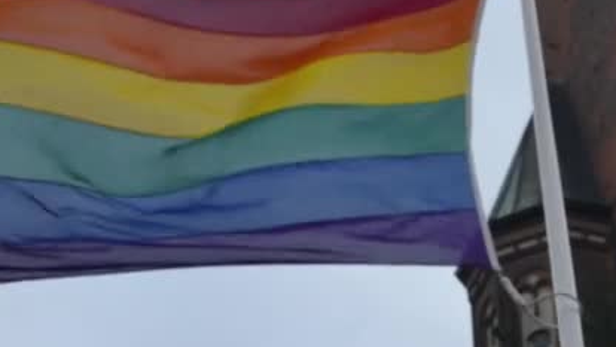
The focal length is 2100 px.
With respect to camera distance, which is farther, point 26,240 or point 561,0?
point 561,0

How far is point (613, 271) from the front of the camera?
3769 centimetres

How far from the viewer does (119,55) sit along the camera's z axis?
1877 centimetres

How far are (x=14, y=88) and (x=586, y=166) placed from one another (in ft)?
72.9

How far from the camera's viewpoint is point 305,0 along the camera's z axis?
59.7ft

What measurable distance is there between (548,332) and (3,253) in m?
21.5

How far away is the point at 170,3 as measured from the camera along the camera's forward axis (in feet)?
62.2

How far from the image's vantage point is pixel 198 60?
18.4 meters

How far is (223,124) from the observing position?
17721 mm

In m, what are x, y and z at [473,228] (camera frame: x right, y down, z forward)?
(1.25, 0.41, 15.85)

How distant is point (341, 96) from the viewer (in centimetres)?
1736

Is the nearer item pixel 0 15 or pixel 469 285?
pixel 0 15

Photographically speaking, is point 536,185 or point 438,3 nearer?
point 438,3

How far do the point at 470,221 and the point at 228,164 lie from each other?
2336 millimetres

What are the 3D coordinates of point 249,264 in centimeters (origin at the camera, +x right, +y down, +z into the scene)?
(-46, 72, 1660)

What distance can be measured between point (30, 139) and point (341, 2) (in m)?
2.96

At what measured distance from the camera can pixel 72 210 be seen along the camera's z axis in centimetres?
1729

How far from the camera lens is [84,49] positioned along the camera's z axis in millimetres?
18783

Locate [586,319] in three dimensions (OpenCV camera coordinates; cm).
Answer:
(488, 255, 3691)

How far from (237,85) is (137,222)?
5.42 feet

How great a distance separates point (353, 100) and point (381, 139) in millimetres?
537
